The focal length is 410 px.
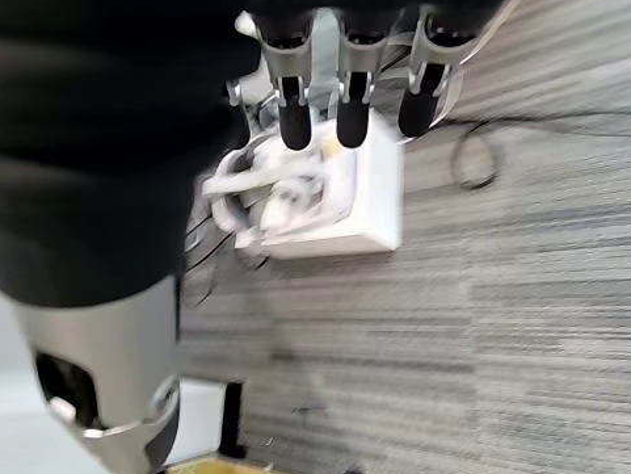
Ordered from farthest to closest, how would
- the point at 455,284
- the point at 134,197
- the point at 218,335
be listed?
the point at 218,335 → the point at 455,284 → the point at 134,197

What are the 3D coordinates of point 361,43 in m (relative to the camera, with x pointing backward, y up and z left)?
(-0.120, 0.056, -0.013)

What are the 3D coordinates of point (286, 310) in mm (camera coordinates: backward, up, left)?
(-776, -138, 55)

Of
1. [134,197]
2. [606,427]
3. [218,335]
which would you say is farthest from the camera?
[218,335]

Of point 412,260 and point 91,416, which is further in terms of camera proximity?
point 412,260

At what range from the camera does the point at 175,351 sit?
78 millimetres

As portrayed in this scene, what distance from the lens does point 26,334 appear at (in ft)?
0.207

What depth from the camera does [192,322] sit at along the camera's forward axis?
2.983 ft

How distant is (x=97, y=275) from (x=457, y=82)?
2.346ft

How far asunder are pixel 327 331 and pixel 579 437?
35.6cm

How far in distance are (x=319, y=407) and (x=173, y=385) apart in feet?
2.230

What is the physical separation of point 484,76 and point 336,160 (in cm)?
27.9

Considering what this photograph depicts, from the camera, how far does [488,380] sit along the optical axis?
0.584m

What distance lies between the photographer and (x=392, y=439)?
63.9cm

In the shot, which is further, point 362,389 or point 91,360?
point 362,389

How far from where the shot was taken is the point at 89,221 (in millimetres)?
52

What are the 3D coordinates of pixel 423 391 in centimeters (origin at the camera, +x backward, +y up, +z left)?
(-62.5, -22.4, -15.4)

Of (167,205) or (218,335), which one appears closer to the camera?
(167,205)

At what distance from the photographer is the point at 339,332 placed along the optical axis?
710 mm

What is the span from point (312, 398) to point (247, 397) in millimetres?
151

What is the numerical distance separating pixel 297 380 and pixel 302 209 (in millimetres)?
327

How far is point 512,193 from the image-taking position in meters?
0.604

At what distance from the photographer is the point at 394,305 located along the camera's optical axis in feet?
2.176
